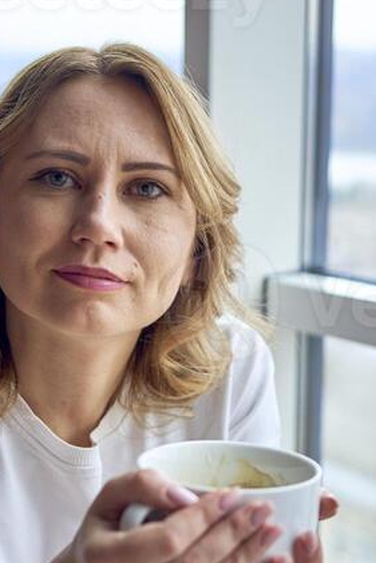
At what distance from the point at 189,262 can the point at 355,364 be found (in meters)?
0.43

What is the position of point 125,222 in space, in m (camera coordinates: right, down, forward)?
(-0.06, -0.06, 1.17)

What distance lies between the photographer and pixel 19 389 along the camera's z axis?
1226 mm

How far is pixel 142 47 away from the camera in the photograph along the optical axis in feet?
4.06

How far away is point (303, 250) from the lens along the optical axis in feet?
5.52

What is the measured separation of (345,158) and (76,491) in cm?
67

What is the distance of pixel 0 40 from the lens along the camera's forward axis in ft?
7.19

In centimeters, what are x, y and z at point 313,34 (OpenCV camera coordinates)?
(17, -33, 166)

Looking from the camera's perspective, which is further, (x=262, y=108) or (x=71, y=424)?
(x=262, y=108)

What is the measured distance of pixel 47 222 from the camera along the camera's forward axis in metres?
1.16

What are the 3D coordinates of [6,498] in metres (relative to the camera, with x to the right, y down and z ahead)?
(-0.18, 0.21, 1.17)

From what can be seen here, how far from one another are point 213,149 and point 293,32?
1.43 ft

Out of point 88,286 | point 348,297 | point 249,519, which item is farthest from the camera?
point 348,297

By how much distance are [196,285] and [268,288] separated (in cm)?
30

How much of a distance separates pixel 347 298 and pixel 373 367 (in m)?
0.15

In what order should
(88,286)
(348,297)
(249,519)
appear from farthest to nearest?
(348,297) > (88,286) > (249,519)

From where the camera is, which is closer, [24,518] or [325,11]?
[24,518]

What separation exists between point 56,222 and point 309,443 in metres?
0.69

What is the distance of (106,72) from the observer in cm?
122

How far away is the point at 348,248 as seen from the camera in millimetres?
1652

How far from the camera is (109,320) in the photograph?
3.79ft

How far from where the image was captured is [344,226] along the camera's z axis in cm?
166

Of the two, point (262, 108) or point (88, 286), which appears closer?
point (88, 286)
